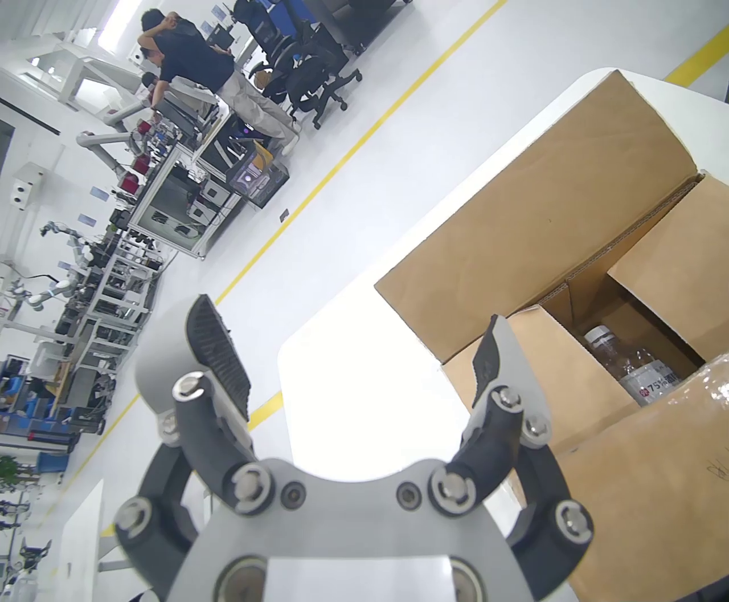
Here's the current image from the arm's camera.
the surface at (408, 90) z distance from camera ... 190.2 centimetres.
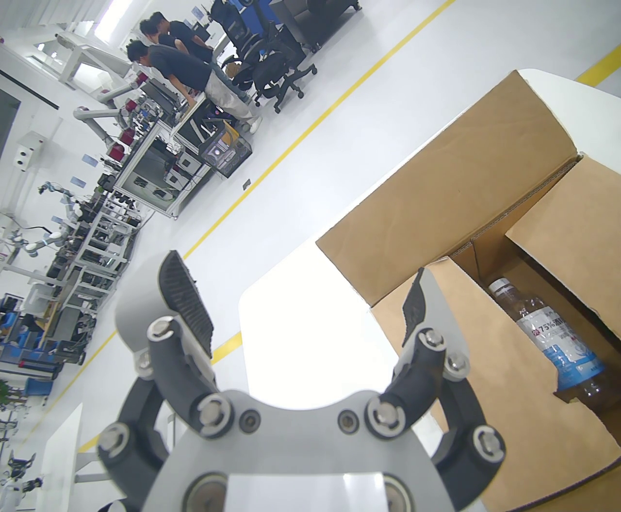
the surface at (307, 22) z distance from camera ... 244.6 centimetres.
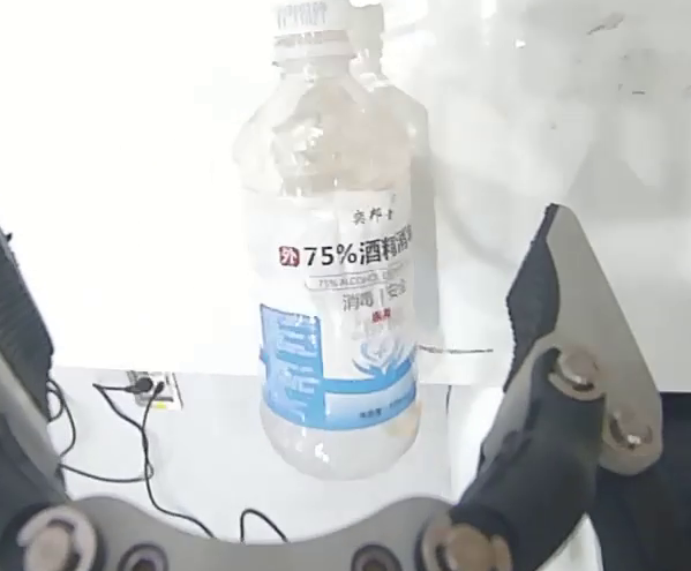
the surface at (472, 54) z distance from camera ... 19.8 centimetres.
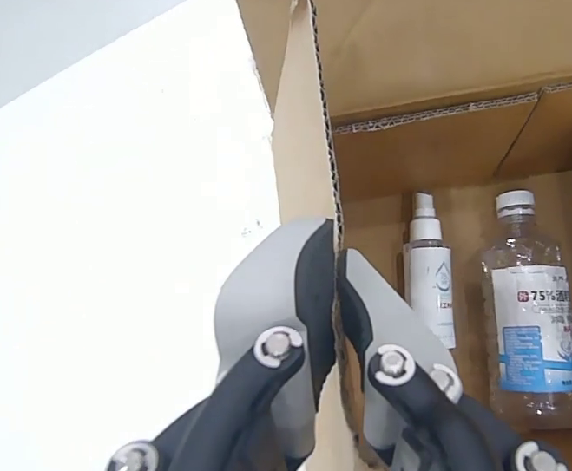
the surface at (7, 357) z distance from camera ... 47.6 centimetres.
